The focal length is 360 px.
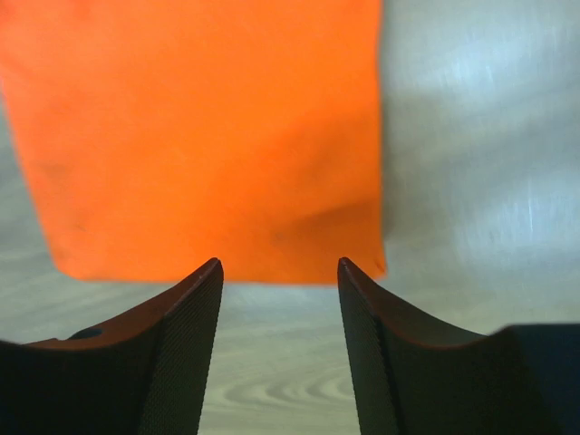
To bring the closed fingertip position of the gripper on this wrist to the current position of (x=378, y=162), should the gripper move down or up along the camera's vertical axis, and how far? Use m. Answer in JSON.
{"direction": "up", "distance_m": 0.047}

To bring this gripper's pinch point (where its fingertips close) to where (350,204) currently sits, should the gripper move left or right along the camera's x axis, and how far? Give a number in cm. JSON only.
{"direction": "right", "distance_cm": 3.6}

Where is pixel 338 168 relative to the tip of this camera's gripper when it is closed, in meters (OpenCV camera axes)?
(0.029, -0.046, 0.031)

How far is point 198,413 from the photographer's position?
11.4 cm

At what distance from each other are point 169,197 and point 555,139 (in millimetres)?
202

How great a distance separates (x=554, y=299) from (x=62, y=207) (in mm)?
307

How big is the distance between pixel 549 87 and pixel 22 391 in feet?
0.632

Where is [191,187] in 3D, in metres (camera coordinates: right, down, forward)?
(-0.060, -0.019, 0.212)

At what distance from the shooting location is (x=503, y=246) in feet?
0.560

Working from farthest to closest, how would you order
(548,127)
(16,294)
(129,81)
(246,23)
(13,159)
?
1. (16,294)
2. (13,159)
3. (129,81)
4. (246,23)
5. (548,127)

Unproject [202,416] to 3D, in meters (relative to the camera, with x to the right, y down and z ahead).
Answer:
(-0.069, 0.150, 0.269)

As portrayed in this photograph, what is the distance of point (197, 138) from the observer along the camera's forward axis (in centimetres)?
20.3

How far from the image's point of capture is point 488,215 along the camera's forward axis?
0.555 feet

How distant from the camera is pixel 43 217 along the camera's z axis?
26.2cm

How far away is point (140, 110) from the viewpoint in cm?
21.1

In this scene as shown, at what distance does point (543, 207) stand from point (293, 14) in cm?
14.8

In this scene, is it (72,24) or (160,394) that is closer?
(160,394)

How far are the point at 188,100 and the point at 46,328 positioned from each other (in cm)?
24.0

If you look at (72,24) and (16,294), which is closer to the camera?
(72,24)

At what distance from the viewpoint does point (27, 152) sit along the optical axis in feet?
0.816

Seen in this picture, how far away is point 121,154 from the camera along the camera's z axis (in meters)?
0.224

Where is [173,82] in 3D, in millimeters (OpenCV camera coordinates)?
(-67, -77, 199)

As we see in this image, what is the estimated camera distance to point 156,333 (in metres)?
0.080

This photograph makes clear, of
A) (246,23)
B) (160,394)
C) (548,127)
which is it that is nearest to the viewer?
(160,394)

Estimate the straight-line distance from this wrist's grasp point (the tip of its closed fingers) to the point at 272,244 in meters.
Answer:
0.057

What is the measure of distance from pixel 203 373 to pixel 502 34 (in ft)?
0.584

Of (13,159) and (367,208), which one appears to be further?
(13,159)
